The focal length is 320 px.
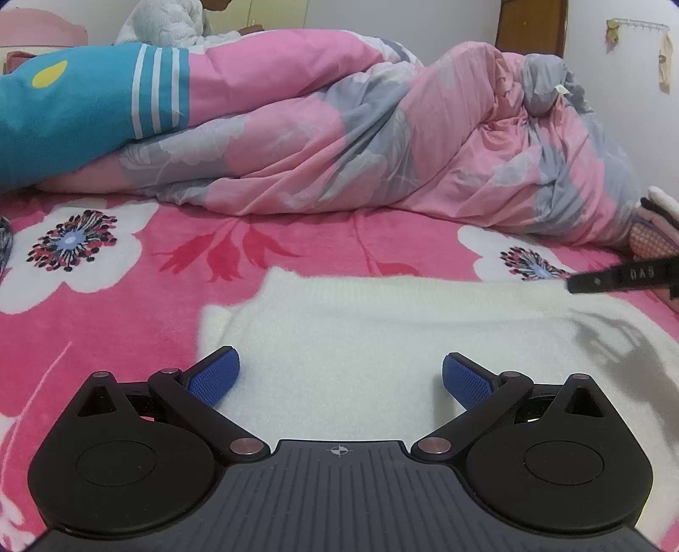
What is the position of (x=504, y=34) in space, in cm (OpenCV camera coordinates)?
(136.9, -206.2, 179.3)

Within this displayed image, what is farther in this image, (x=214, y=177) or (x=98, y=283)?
(x=214, y=177)

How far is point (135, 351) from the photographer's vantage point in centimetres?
17.0

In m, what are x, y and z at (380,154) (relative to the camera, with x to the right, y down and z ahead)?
(0.049, -0.155, 0.368)

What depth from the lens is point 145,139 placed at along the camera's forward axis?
31.9 cm

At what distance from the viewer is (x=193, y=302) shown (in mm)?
226

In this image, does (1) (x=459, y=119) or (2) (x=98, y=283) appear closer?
(2) (x=98, y=283)

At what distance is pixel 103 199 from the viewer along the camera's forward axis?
13.58 inches

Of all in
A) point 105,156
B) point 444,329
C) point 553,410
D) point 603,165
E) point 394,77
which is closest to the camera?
point 553,410

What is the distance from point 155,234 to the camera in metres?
0.304

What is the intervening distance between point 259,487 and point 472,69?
60.0 centimetres

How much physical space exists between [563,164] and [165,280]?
626mm

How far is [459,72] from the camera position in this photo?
1.335 feet

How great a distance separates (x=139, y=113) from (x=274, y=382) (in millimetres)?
359

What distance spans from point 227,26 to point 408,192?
1.855 metres

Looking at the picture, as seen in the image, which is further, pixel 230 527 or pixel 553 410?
pixel 553 410

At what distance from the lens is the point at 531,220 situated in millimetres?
438

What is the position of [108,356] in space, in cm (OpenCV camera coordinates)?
(-14.9, 4.8, 16.0)

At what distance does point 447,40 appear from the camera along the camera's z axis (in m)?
1.922

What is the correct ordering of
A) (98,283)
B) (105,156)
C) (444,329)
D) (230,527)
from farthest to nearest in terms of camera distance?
(105,156), (98,283), (444,329), (230,527)

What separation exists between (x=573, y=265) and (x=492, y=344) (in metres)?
0.384

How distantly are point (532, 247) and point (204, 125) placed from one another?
509 millimetres

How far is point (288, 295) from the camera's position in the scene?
204mm
